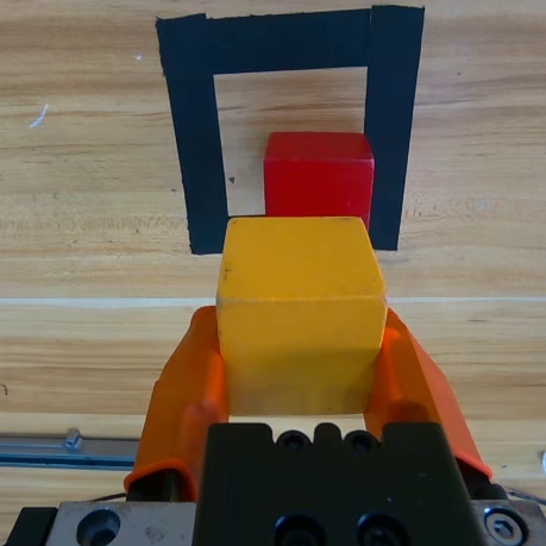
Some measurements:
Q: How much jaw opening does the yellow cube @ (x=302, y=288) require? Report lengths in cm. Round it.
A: approx. 4 centimetres
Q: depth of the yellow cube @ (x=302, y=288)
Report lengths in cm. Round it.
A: approx. 11 centimetres
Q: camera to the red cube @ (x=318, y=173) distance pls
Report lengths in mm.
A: approx. 168 millimetres
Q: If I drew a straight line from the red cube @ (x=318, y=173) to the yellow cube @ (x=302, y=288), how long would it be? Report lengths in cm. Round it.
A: approx. 7 centimetres
